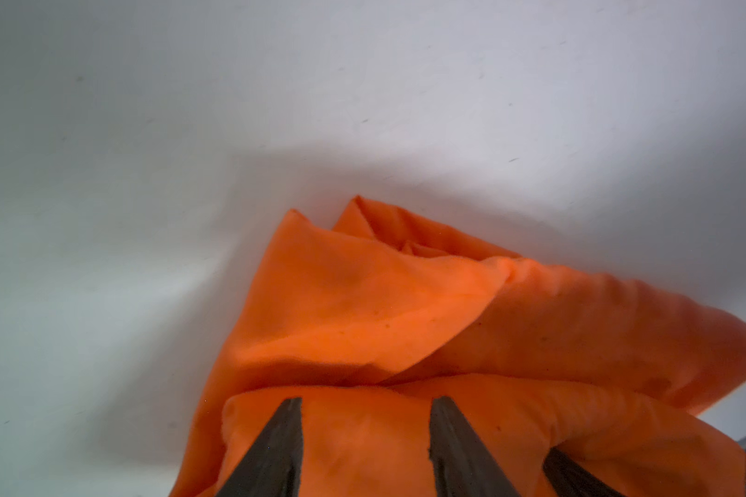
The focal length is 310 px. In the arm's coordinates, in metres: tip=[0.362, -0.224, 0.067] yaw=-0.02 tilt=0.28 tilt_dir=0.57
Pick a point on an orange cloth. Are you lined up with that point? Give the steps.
Orange cloth: at (388, 305)
Where the gripper would land: (355, 352)
Error right in the picture: about 0.012 m
Error up in the picture: about 0.021 m
Picture right, in the arm's axes = (cos(yaw), sin(yaw)) = (cos(-0.02), sin(-0.02)) = (1.000, -0.020)
Picture up, in the arm's axes = (-sin(yaw), cos(yaw)) = (0.020, 1.000)
Move = error right * picture right + error up * picture up = 0.012 * (1.000, -0.020) + 0.021 * (0.020, 1.000) = (0.012, 0.021) m
Goal = tip + move = (0.362, -0.224) + (0.012, 0.021) = (0.374, -0.203) m
Distance to move = sqrt(0.012^2 + 0.021^2) = 0.024 m
Lined up (within 0.02 m)? 0.024 >= 0.02, so no
